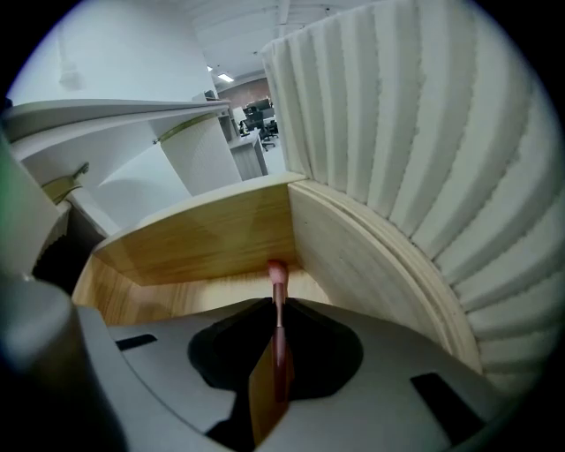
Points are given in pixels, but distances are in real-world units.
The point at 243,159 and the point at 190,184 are 94.8 centimeters apart.
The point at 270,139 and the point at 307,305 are 491.9 centimeters apart.
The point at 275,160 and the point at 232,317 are 289.9 centimeters apart.
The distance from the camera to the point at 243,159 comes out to 130.3 centimeters.
